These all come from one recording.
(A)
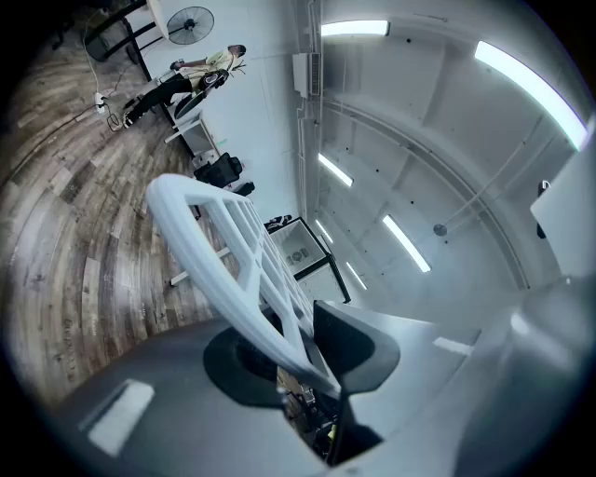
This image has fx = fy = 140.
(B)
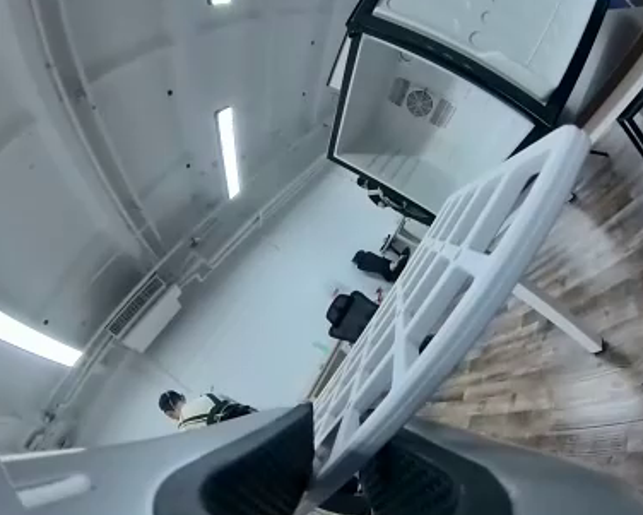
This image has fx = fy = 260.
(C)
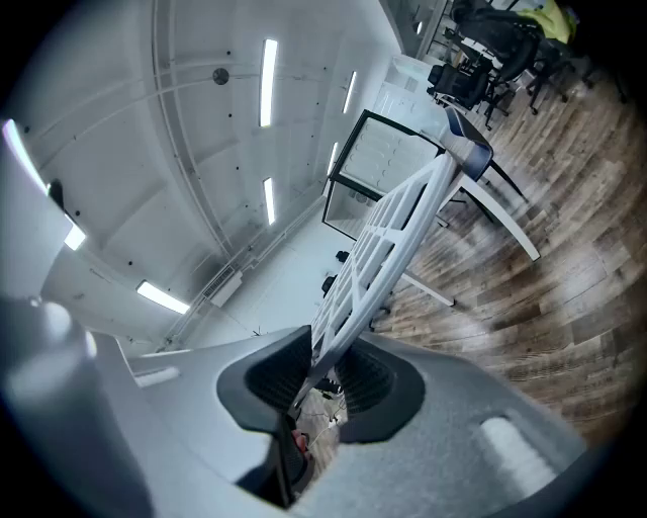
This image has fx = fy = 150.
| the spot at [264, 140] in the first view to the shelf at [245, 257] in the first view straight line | 13.0 feet |
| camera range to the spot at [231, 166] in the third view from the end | 6.7 feet |
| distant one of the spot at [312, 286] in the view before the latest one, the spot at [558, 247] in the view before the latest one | the spot at [312, 286] in the view before the latest one |
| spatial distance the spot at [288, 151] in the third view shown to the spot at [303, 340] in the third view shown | 13.5 feet |
